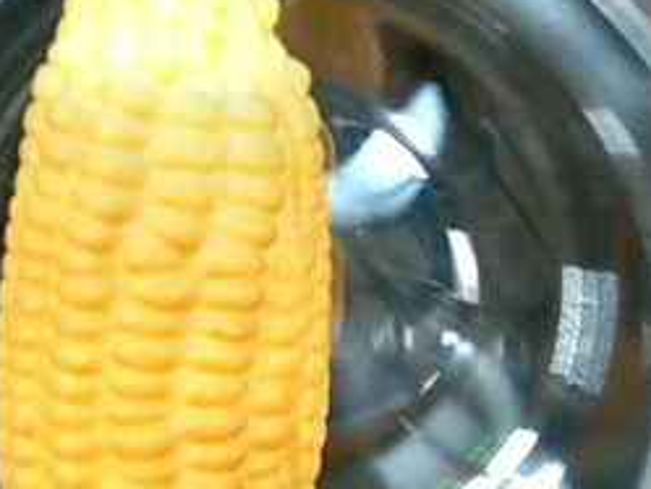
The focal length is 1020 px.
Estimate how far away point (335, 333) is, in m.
0.302
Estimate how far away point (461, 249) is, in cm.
29.0
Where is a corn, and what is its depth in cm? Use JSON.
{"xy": [168, 286], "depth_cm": 11.9}
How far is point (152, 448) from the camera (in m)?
0.121
